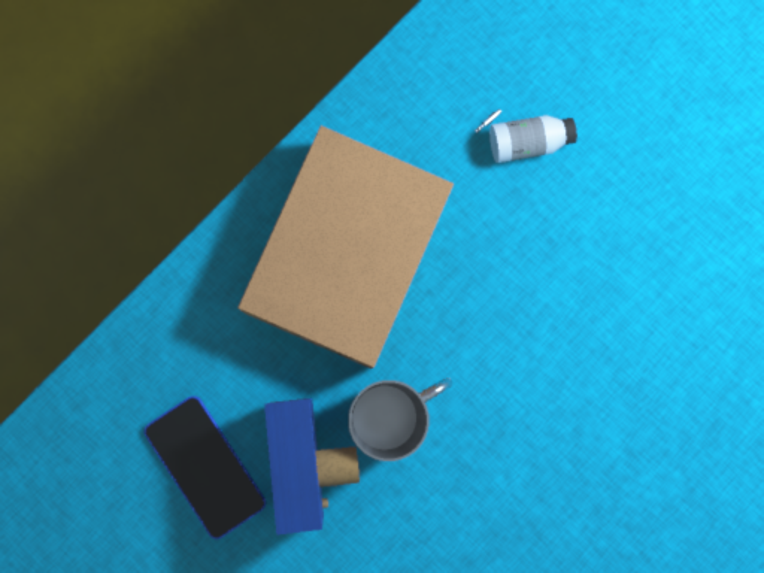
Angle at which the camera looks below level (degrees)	84
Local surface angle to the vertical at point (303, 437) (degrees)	90
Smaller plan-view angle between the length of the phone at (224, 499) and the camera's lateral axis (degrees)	56
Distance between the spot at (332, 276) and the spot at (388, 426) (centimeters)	19
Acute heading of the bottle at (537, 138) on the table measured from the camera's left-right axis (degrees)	10
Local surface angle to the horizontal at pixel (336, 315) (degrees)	0
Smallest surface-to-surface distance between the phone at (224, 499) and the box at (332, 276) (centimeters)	11
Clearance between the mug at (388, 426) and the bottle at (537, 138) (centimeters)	26
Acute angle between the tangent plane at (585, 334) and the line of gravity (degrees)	90
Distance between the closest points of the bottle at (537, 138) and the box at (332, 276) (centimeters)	7
